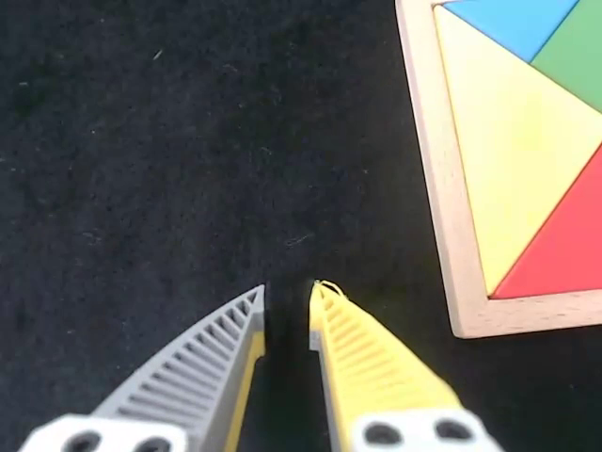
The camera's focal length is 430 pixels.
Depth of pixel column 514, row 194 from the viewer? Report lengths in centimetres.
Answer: 14.0 centimetres
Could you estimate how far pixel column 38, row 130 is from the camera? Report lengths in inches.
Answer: 5.8 inches
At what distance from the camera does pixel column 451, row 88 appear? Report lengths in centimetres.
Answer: 14.5 centimetres
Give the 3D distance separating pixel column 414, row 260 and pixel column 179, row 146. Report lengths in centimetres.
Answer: 8.7 centimetres
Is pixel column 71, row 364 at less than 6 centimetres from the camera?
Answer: No
